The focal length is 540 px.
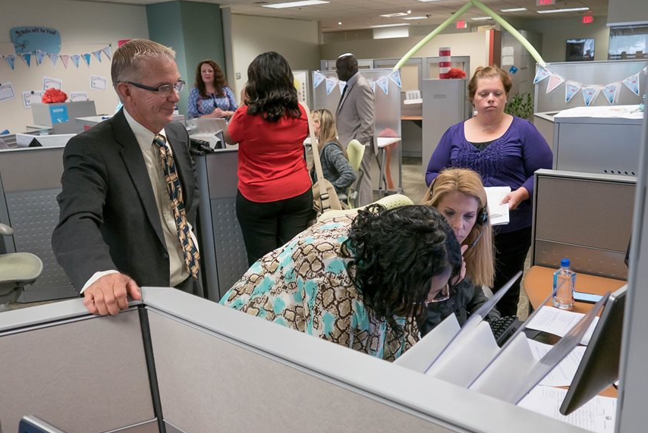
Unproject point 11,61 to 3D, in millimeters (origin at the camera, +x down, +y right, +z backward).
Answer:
(-2015, -4054, -7129)

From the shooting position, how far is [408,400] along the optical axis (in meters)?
0.57

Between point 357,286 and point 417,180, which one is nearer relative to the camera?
point 357,286

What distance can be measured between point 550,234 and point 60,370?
1.84 metres

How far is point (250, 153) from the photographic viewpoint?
2.61 m

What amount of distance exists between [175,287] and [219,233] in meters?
1.16

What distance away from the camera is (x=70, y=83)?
7.85 metres

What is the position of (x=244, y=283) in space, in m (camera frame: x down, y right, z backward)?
(0.17, -0.20, -1.35)

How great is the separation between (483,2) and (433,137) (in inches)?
192

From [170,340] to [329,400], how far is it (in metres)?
0.30

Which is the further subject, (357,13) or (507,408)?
(357,13)

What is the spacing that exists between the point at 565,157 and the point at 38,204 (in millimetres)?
3085

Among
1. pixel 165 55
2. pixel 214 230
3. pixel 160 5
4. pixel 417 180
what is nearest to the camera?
pixel 165 55

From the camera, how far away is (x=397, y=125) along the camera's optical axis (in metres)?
6.21

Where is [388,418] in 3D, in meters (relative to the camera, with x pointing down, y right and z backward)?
(0.22, 0.07, -0.59)

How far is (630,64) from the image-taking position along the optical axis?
14.2 ft

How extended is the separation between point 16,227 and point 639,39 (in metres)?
7.63

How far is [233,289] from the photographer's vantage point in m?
1.40

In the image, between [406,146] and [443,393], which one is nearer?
[443,393]

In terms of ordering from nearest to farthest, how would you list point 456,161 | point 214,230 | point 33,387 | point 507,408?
point 507,408
point 33,387
point 456,161
point 214,230

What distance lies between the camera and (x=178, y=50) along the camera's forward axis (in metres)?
8.43

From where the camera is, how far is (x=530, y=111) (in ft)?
35.8

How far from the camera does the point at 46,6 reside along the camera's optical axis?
24.1 ft
